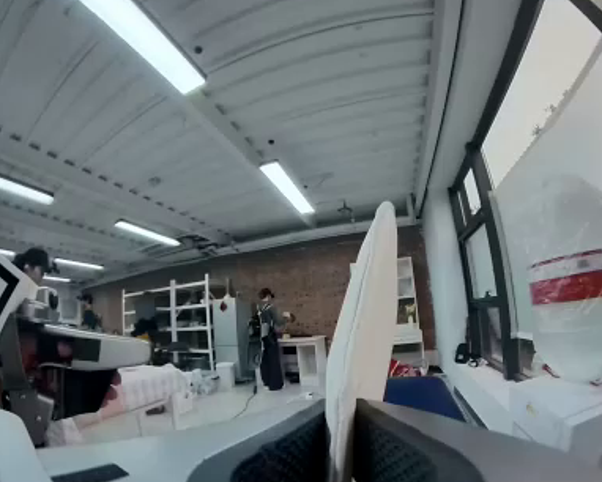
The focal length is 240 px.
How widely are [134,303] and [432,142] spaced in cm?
666.2

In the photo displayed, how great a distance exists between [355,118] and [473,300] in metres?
2.420

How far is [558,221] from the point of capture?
0.353 m

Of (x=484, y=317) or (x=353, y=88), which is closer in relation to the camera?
(x=353, y=88)

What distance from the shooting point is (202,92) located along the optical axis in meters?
1.937

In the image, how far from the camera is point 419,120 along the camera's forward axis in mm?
2233

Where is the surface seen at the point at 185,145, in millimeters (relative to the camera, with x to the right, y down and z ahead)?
(-1261, -1046, 2525)

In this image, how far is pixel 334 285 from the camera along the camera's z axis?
419.4 centimetres

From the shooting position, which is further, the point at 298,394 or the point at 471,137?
the point at 298,394

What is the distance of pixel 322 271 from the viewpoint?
4.341 metres

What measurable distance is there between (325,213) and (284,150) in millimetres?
1837

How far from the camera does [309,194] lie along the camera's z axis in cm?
374.1

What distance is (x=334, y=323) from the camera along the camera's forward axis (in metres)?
4.029

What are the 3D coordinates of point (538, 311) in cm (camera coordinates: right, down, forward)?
(57.2, 15.0, 39.2)

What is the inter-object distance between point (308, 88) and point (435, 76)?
1044 millimetres

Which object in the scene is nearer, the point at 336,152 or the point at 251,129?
the point at 251,129

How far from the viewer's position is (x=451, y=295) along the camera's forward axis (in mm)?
2524

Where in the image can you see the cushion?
[366, 317]
